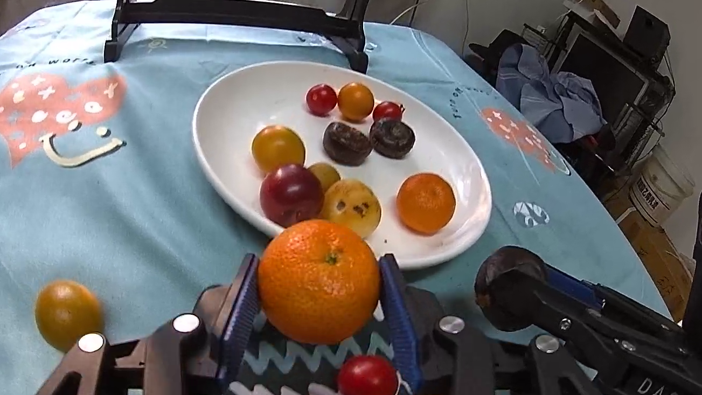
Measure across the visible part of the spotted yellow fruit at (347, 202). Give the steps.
True size ≈ 3.8 cm
Edges: (326, 192), (380, 219)
Size in the image = √((380 - 326)² + (219 - 192)²) = 60 px
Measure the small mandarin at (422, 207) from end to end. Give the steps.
True size ≈ 4.6 cm
Edges: (408, 229), (442, 177)
Size in the image = √((442 - 408)² + (229 - 177)²) = 62 px
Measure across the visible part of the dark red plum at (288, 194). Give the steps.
True size ≈ 3.9 cm
Edges: (260, 205), (320, 184)
Size in the image = √((320 - 260)² + (205 - 184)²) = 64 px
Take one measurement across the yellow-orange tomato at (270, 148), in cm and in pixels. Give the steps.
True size ≈ 3.6 cm
Edges: (252, 154), (301, 140)
Size in the image = √((301 - 252)² + (154 - 140)²) = 51 px
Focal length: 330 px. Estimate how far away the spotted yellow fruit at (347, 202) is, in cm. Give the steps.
Depth = focal length · true size / size in the image = 330 · 3.8 / 60 = 20.9 cm
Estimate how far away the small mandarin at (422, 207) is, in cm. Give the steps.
Depth = focal length · true size / size in the image = 330 · 4.6 / 62 = 24.5 cm
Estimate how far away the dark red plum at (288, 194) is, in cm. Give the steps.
Depth = focal length · true size / size in the image = 330 · 3.9 / 64 = 20.1 cm
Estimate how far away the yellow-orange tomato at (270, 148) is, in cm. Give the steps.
Depth = focal length · true size / size in the image = 330 · 3.6 / 51 = 23.3 cm
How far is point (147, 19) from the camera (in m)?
0.37
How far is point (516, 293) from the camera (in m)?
0.12
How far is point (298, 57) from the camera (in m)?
0.43
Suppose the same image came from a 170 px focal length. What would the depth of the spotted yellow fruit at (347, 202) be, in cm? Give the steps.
Depth = focal length · true size / size in the image = 170 · 3.8 / 60 = 10.8 cm
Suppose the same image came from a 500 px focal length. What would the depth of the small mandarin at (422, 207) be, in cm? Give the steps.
Depth = focal length · true size / size in the image = 500 · 4.6 / 62 = 37.1 cm
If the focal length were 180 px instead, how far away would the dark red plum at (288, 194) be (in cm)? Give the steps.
Depth = focal length · true size / size in the image = 180 · 3.9 / 64 = 11.0 cm
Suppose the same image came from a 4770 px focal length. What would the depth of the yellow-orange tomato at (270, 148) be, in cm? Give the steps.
Depth = focal length · true size / size in the image = 4770 · 3.6 / 51 = 336.7 cm
